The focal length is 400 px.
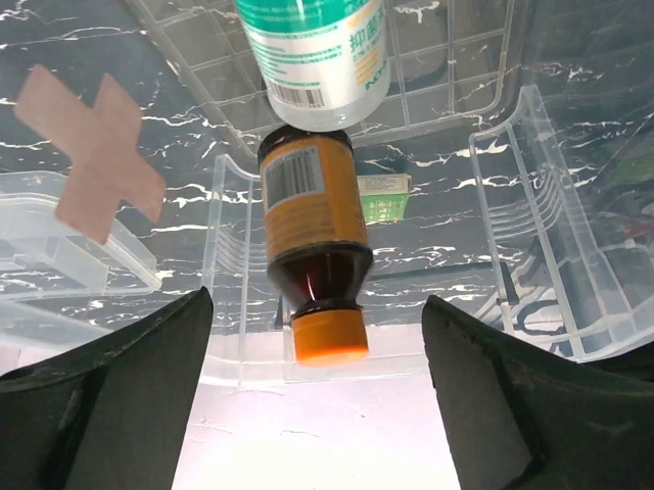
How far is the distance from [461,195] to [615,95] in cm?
10.1

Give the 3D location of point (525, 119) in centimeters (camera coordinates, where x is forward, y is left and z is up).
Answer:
(20.8, -10.8, 6.7)

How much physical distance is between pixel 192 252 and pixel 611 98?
0.305 m

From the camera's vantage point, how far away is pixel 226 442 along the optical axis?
1.926 feet

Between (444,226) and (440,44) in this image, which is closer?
(440,44)

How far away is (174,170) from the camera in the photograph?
0.239 meters

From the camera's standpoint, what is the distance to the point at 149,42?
0.160 m

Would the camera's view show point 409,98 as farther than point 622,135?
No

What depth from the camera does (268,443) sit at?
582 mm

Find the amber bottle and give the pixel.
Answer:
(311, 234)

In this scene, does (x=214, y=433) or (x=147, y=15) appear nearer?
(x=147, y=15)

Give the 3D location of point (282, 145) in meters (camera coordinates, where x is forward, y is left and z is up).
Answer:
(0.178, 0.016, 0.045)

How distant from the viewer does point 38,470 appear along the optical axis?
63 mm

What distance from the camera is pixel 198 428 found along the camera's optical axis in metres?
0.597

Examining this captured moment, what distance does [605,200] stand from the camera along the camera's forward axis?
30.3 cm

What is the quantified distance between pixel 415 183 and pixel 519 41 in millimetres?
106

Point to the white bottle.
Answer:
(316, 51)

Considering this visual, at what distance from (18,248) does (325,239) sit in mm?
296

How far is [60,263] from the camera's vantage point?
357 millimetres
